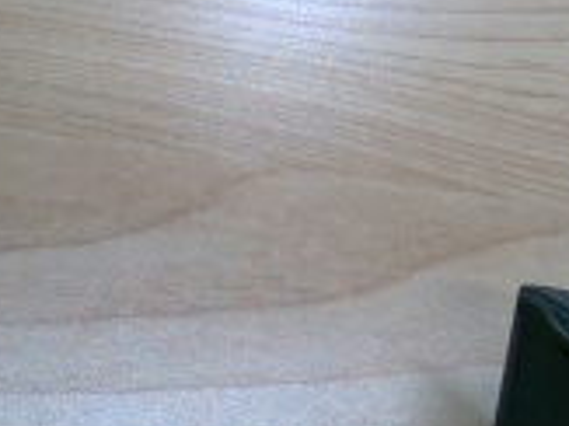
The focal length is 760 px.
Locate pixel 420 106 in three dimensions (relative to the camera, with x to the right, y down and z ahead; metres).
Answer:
(0.022, -0.018, 0.136)

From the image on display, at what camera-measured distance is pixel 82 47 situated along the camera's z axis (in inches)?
5.22

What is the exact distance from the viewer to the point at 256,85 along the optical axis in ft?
0.438

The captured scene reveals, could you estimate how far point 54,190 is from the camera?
0.377 feet

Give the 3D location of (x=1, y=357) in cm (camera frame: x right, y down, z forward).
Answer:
(-3.9, 2.0, 9.8)

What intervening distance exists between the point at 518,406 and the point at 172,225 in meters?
0.053

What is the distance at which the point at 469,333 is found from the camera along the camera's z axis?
0.113 metres

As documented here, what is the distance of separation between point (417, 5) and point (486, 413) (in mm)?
78

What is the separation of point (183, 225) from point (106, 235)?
1.2 cm

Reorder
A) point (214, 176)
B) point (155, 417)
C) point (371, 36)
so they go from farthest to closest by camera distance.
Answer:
1. point (371, 36)
2. point (214, 176)
3. point (155, 417)

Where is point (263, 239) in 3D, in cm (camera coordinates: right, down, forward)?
(-0.3, 0.4, 11.6)

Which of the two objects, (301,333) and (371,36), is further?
(371,36)

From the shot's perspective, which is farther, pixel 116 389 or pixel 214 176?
pixel 214 176

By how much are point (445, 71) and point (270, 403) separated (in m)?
0.070

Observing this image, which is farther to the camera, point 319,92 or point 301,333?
point 319,92

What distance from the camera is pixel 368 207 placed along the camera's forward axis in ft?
0.403

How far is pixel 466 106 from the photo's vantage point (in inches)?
5.44

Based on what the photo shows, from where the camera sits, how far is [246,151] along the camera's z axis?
12.5 cm

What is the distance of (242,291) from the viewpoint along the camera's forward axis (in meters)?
0.111

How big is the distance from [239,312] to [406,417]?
26mm

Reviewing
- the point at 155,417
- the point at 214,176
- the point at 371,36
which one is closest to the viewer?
the point at 155,417

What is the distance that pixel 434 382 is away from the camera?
10.8cm
